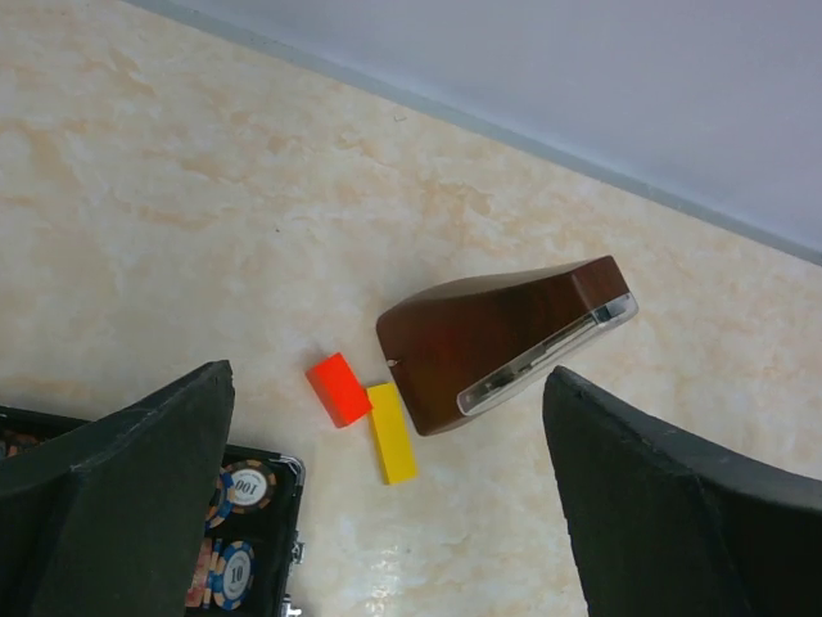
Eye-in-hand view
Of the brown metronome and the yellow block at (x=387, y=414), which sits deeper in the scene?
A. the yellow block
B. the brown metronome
A.
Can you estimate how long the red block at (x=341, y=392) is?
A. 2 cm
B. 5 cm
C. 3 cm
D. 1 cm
B.
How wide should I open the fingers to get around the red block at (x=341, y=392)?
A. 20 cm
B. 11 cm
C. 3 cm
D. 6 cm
C.
